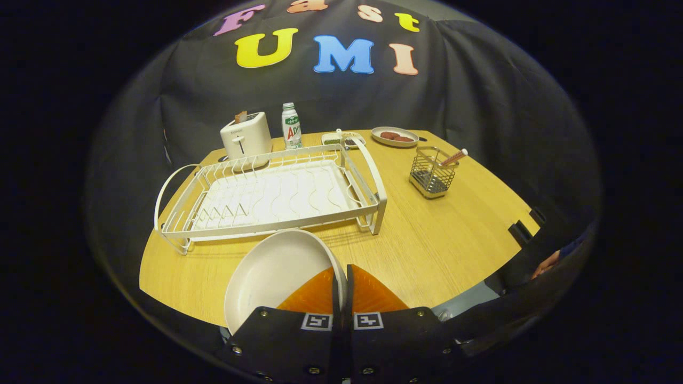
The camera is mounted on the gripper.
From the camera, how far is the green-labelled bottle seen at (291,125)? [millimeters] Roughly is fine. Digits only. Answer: 478
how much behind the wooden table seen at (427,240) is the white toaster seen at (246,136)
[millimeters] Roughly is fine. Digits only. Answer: 123
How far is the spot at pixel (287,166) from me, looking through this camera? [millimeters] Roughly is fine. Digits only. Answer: 464
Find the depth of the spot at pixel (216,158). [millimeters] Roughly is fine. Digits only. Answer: 578
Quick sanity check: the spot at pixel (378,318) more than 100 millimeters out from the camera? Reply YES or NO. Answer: NO
